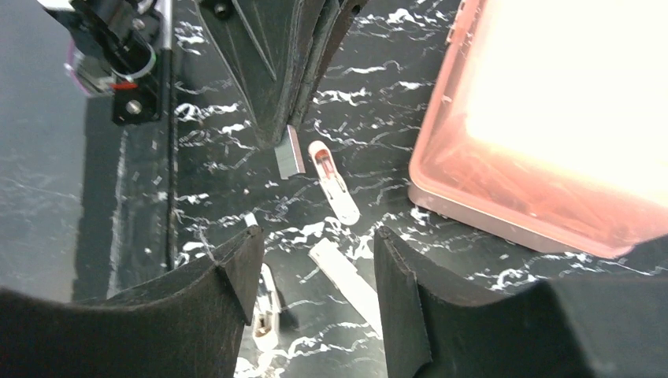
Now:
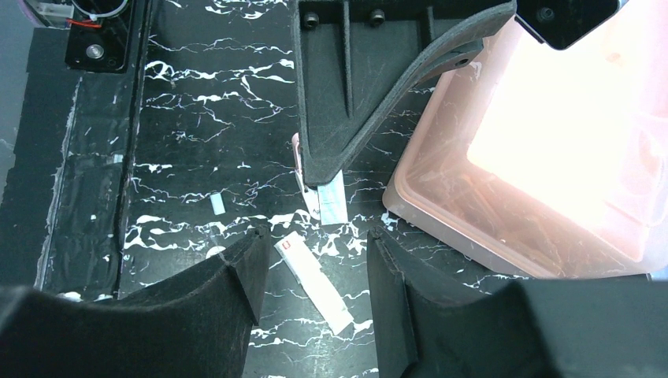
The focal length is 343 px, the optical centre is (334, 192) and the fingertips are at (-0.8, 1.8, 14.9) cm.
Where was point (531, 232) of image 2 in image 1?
[560, 200]
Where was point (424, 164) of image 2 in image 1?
[432, 149]
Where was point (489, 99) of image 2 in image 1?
[479, 65]
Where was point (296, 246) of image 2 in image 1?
[327, 252]
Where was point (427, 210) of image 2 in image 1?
[449, 197]
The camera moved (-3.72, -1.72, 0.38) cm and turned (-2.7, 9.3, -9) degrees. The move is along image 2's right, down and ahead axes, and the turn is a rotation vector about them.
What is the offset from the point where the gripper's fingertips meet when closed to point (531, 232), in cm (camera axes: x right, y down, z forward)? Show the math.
Same point in image 1: (560, 200)
Lens distortion: small
With the camera's turn undone = (560, 200) rotated by (2.7, -9.3, 9) degrees = (485, 212)
Parallax in x = 485 − 531 = -46 px
Pixels from centre = 485 − 334 = 151 px
Depth = (focal length × move right − pixels from centre × move ahead) / parallax = (343 × (-3.72) − 151 × 0.38) / (-46) = (-1275.96 − 57.38) / (-46) = -1333.34 / (-46) = 29.0 cm
Right of the camera ≈ 16.8 cm
Down from the camera ≈ 3.5 cm
Offset = (right, down, depth) − fingertips = (16.8, 3.5, 29.0) − (-0.8, 1.8, 14.9) = (17.6, 1.7, 14.1) cm
Between the fingers? no
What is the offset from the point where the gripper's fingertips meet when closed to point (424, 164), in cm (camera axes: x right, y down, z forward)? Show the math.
Same point in image 1: (432, 149)
Lens distortion: small
With the camera's turn undone = (432, 149) rotated by (2.7, -9.3, 9) degrees = (381, 145)
Parallax in x = 381 − 424 = -43 px
Pixels from centre = 381 − 334 = 47 px
Depth = (focal length × move right − pixels from centre × move ahead) / parallax = (343 × (-3.72) − 47 × 0.38) / (-43) = (-1275.96 − 17.86) / (-43) = -1293.82 / (-43) = 30.1 cm
Right of the camera = (x − centre x) × depth / focal length = (424 − 334) × 30.1 / 343 = 7.9 cm
Down from the camera = (y − centre y) × depth / focal length = (164 − 192) × 30.1 / 343 = -2.5 cm
Offset = (right, down, depth) − fingertips = (7.9, -2.5, 30.1) − (-0.8, 1.8, 14.9) = (8.7, -4.3, 15.2) cm
Between the fingers? no
